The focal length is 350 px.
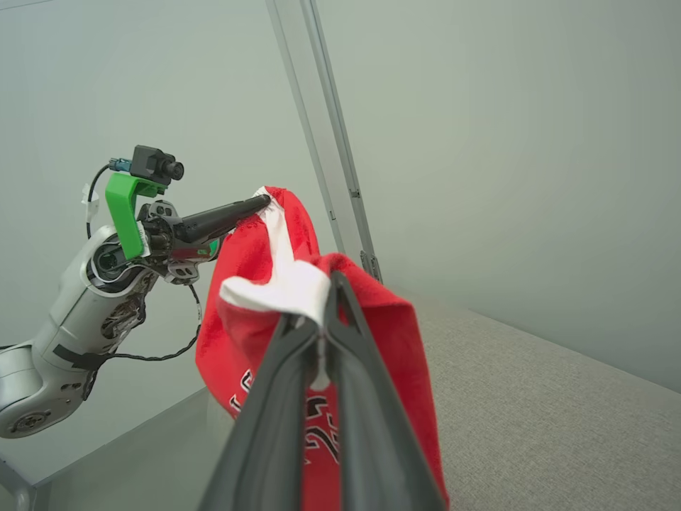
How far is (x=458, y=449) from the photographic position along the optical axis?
1.276ft

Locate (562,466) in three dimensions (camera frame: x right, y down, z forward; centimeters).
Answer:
(21.3, 20.2, 34.8)

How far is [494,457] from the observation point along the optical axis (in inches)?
14.57

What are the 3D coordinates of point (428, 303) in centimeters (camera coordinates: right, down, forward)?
(15.6, 8.5, 64.7)

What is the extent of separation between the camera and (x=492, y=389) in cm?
44.6

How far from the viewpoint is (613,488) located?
12.63 inches

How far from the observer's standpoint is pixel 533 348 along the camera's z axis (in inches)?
19.25

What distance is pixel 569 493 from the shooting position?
0.33 m

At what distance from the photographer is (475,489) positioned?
34.8cm

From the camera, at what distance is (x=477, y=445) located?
1.272 ft

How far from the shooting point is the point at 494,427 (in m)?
0.40
